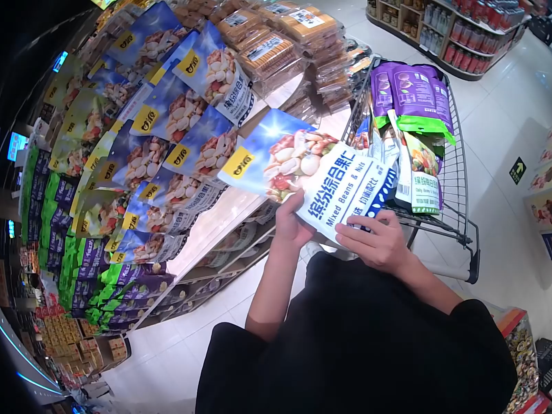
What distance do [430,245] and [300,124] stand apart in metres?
1.224

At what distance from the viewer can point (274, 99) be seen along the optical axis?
0.625m

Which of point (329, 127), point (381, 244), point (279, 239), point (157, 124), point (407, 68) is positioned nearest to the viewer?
point (381, 244)

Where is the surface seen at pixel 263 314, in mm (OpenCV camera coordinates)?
(-29, 211, 380)

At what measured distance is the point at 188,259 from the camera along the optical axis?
0.829m

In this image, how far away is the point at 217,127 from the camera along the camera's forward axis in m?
0.560

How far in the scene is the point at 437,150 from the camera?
64.8 cm

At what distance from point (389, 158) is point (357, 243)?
1.272 feet

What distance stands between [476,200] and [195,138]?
5.569 feet

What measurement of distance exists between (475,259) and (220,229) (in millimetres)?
857

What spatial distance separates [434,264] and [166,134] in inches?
64.89

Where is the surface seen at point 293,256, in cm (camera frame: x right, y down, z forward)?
(3.2, 9.2, 39.0)

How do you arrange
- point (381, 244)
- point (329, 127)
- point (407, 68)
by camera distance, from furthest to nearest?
point (329, 127) > point (407, 68) > point (381, 244)

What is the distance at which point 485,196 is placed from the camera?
3.137 feet

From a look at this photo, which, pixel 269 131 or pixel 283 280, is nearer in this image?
pixel 283 280

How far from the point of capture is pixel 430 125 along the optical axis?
1.740ft

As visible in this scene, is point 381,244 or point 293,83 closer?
point 381,244

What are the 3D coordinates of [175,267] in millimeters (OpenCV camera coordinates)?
(-448, 259, 833)

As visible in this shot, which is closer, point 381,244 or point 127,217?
point 381,244

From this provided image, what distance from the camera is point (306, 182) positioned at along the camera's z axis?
14.93 inches

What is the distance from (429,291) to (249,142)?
0.473m

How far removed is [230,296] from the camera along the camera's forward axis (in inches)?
62.35

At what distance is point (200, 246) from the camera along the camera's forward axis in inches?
32.41
